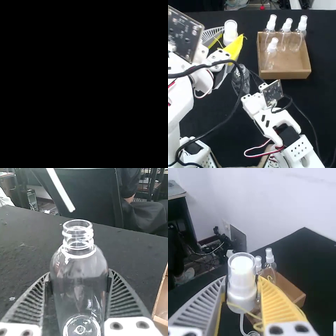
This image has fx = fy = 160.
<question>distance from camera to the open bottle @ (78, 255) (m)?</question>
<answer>roughly 0.109 metres</answer>
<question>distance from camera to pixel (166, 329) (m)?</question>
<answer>roughly 0.208 metres</answer>
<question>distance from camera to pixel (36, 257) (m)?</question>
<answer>roughly 0.398 metres</answer>
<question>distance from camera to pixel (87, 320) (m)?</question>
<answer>roughly 0.126 metres</answer>
